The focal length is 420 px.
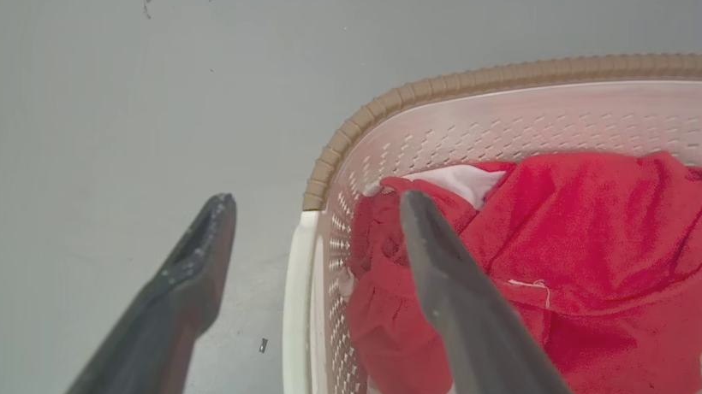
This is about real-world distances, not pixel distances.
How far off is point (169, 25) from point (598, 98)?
0.354 meters

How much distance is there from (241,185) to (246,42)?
0.132 m

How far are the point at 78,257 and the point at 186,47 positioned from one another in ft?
0.684

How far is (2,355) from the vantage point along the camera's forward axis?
0.335 meters

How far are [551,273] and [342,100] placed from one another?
20.8cm

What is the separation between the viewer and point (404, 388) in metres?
0.288

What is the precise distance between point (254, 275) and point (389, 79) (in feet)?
0.653

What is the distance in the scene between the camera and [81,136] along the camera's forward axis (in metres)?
0.365

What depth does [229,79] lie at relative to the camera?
1.201 feet

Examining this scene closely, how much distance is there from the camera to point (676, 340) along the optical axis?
28.2 cm

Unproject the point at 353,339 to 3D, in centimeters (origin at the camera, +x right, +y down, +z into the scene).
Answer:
(0.2, 9.8, 29.2)

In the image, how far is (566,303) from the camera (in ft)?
0.942

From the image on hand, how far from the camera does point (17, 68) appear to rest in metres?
0.377

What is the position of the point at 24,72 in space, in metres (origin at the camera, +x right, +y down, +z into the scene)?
(-0.313, -0.120, 0.376)

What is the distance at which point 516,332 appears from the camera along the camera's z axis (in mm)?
70

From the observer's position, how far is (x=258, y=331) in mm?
325

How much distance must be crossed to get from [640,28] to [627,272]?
0.215 meters

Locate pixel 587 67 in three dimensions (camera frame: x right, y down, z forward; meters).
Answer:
(0.113, -0.063, 0.201)
